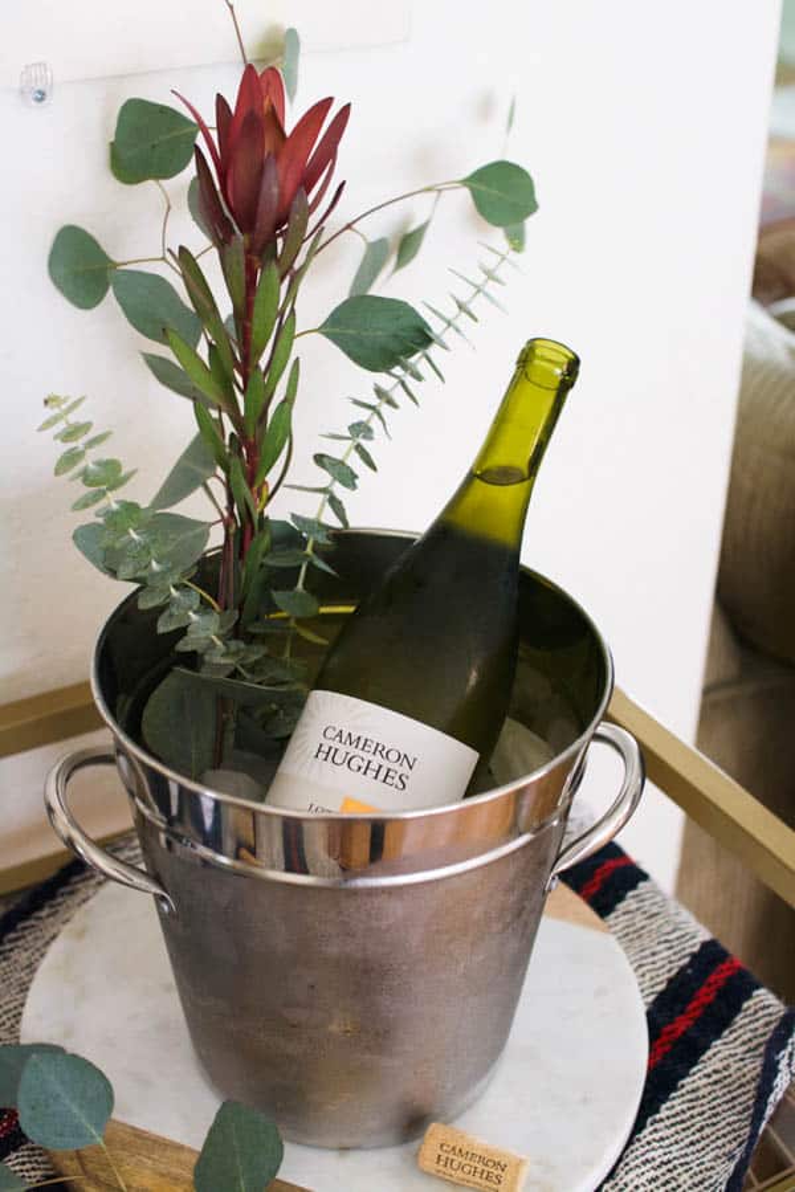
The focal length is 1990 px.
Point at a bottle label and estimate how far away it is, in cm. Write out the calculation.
Position in the image: (369, 760)
Endpoints: (284, 758), (475, 766)
Apparent size = sqrt((475 - 284)^2 + (766 - 758)^2) = 191 px
Actual size: about 7.7 cm
Distance = focal length * actual size / apparent size = 1990 * 7.7 / 191 = 80.2 cm
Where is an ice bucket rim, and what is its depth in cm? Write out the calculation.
Position in the image: (357, 816)
Endpoints: (114, 737), (603, 713)
Apparent size = sqrt((603 - 114)^2 + (737 - 713)^2) = 490 px
Actual size: about 18.3 cm
Distance = focal length * actual size / apparent size = 1990 * 18.3 / 490 = 74.3 cm
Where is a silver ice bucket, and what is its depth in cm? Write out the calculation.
Position in the image: (359, 897)
Endpoints: (200, 1056), (598, 632)
Apparent size = sqrt((598 - 200)^2 + (1056 - 632)^2) = 582 px
Actual size: about 23.2 cm
Distance = focal length * actual size / apparent size = 1990 * 23.2 / 582 = 79.3 cm
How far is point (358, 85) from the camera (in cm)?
95.2
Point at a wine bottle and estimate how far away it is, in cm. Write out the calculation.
Position in the image: (431, 633)
Endpoints: (347, 808), (566, 347)
Apparent size = sqrt((566 - 347)^2 + (808 - 347)^2) = 510 px
Actual size: about 23.1 cm
Distance = focal length * actual size / apparent size = 1990 * 23.1 / 510 = 90.1 cm
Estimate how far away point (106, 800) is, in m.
1.075
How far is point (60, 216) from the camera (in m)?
0.901
